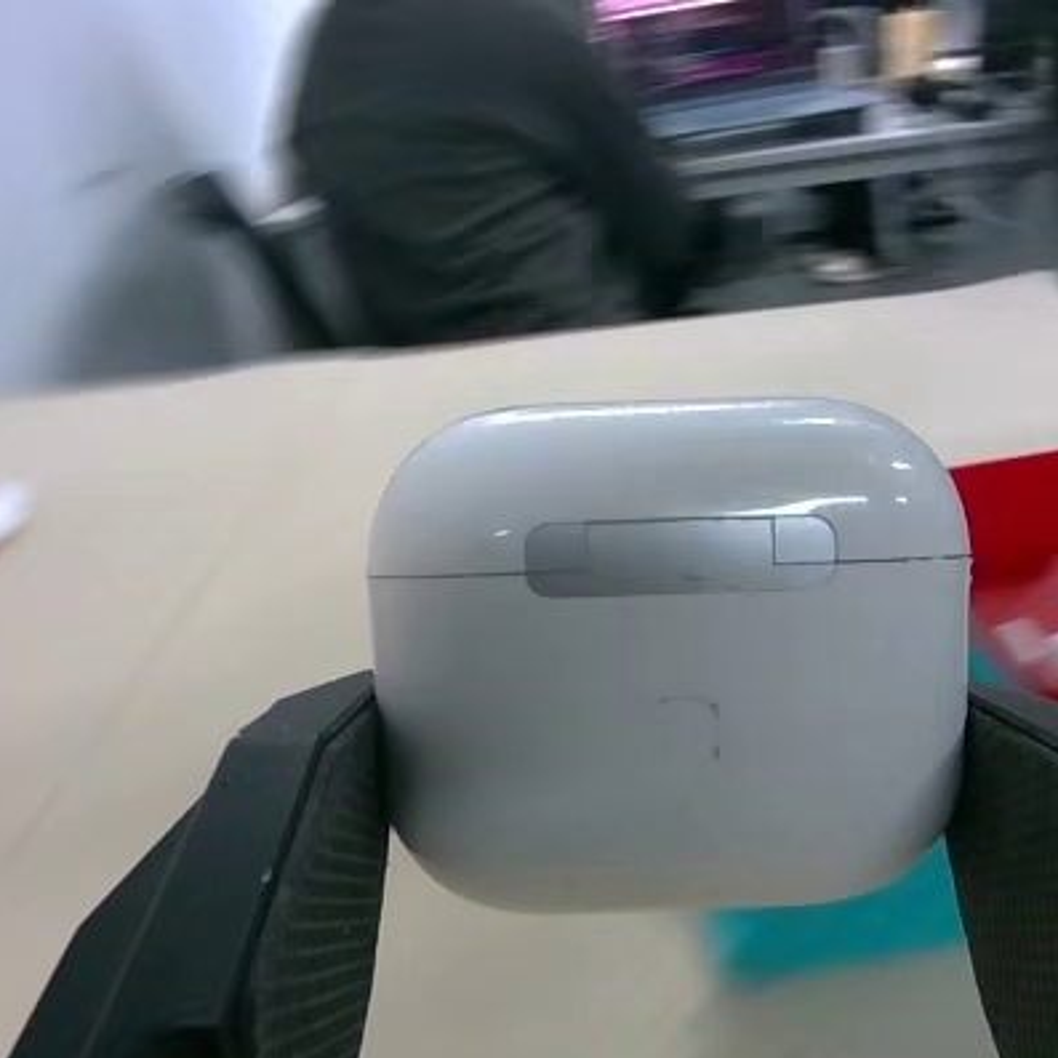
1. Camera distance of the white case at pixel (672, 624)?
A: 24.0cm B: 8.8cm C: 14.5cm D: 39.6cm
B
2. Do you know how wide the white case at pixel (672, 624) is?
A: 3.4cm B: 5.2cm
B
